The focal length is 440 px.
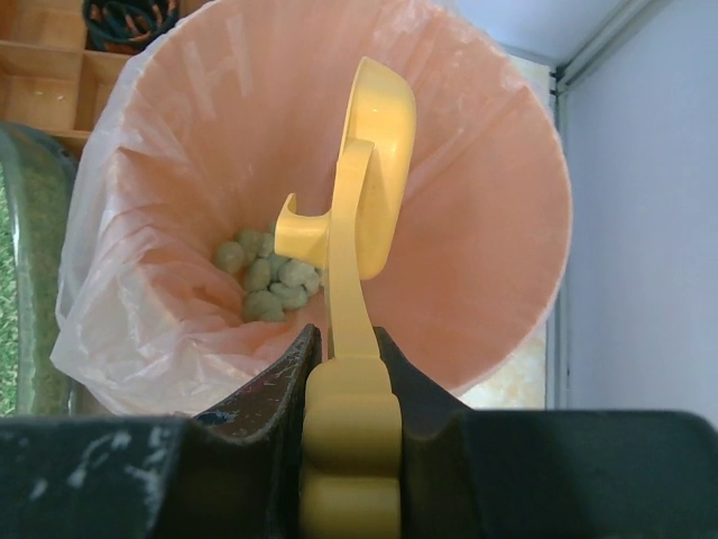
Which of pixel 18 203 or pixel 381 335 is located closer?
pixel 381 335

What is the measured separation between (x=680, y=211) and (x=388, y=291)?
11.80 inches

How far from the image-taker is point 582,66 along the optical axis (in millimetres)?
592

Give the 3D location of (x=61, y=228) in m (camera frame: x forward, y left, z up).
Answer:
(0.323, 0.221, 0.033)

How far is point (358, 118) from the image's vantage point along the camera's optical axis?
0.18 metres

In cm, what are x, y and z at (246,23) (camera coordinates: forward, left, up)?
(24.0, 6.2, 13.8)

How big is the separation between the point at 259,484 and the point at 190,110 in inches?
9.49

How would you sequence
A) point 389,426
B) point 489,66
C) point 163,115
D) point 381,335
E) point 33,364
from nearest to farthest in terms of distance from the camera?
point 389,426
point 381,335
point 163,115
point 489,66
point 33,364

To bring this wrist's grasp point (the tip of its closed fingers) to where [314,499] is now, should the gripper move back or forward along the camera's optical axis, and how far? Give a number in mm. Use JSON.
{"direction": "back", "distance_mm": 79}

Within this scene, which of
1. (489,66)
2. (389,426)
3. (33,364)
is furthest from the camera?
(33,364)

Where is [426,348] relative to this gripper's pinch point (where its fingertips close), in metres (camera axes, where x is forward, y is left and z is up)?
(0.106, -0.043, -0.023)

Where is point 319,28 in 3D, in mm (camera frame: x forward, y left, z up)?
(261, 24, 146)

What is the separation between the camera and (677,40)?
45.4 cm

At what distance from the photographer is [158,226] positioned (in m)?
0.21

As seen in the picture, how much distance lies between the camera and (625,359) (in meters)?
0.45

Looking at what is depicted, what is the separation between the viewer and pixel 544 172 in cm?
25.3

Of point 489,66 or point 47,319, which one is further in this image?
point 47,319

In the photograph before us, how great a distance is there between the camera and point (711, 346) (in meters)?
0.36

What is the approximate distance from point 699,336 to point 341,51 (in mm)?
376

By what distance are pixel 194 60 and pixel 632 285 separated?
17.83 inches

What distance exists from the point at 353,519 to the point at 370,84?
16.6 cm

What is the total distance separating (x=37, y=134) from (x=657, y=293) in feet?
1.87

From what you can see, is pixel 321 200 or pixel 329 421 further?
pixel 321 200

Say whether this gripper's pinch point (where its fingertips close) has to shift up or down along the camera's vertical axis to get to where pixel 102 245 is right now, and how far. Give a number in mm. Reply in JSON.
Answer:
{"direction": "up", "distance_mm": 32}

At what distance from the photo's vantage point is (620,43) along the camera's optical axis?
53.6cm

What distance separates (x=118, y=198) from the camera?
18.6cm

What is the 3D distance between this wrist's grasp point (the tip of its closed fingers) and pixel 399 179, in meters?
0.07
